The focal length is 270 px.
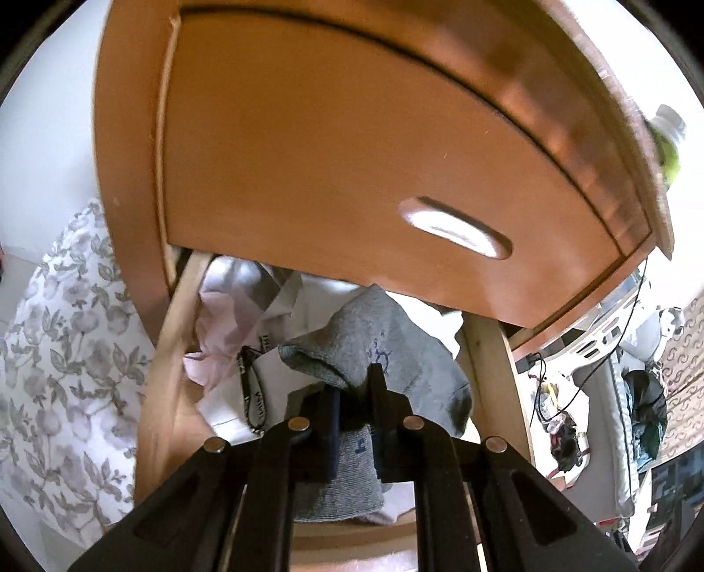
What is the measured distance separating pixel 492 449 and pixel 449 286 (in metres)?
0.157

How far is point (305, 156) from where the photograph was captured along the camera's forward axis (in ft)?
0.381

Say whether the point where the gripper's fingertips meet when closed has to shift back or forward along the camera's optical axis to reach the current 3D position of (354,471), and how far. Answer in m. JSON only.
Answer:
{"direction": "back", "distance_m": 0.023}

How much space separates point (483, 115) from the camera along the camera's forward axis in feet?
0.312

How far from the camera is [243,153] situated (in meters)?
0.110

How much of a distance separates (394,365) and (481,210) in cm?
10.7

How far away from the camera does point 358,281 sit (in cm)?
19.5

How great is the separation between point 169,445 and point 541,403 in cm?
82.6

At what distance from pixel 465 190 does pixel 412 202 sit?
0.032 m

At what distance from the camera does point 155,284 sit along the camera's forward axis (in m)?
0.170

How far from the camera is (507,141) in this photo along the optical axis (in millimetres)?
105

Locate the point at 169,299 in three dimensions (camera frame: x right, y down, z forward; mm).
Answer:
(-148, -3, 186)

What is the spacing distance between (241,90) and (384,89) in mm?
62

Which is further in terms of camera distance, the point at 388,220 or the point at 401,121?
the point at 388,220

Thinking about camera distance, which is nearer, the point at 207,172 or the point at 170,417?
the point at 207,172

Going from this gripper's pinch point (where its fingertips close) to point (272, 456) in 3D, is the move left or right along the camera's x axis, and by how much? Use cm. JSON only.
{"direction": "left", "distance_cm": 2.0}

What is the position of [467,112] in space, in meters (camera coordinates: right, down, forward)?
(0.055, -0.089, 0.095)

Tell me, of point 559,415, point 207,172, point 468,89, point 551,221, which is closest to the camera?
point 468,89

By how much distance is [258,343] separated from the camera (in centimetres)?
20.1

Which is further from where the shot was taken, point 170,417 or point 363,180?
point 170,417

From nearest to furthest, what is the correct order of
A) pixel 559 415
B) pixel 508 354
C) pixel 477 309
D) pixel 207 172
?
pixel 207 172 → pixel 477 309 → pixel 508 354 → pixel 559 415

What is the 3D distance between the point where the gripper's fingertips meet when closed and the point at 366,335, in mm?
21

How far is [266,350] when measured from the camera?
0.199 metres

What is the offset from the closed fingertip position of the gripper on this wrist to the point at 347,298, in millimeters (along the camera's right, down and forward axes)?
(-2, -38, 70)

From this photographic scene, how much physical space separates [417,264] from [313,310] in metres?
0.083

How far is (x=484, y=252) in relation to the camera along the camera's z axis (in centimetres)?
17.4

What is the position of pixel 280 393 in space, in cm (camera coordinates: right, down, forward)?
(-4.5, 5.8, 16.3)
